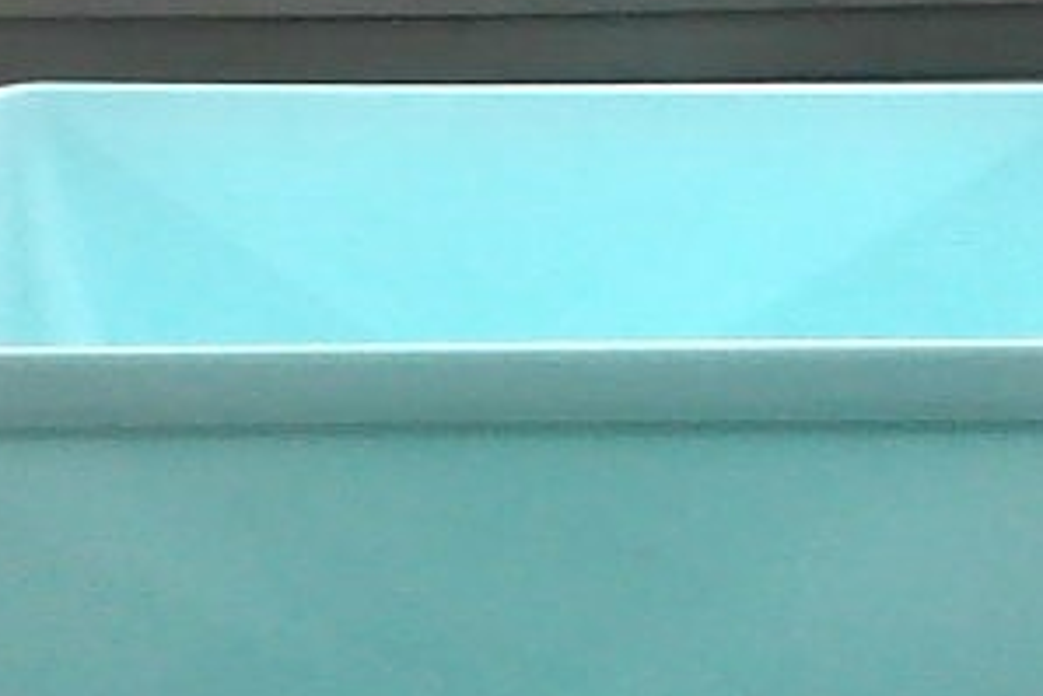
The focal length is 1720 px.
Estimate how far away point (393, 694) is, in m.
0.306
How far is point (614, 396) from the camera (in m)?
0.278
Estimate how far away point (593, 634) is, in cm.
30.1
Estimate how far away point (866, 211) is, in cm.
49.7
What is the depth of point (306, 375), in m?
0.276
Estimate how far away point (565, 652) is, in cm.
30.2
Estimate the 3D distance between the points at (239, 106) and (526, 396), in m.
0.254
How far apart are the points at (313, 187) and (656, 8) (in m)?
0.608
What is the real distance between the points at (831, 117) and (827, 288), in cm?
4.9
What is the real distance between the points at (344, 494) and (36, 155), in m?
0.257
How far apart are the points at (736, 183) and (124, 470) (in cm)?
26.1
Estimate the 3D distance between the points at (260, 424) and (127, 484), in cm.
2.6
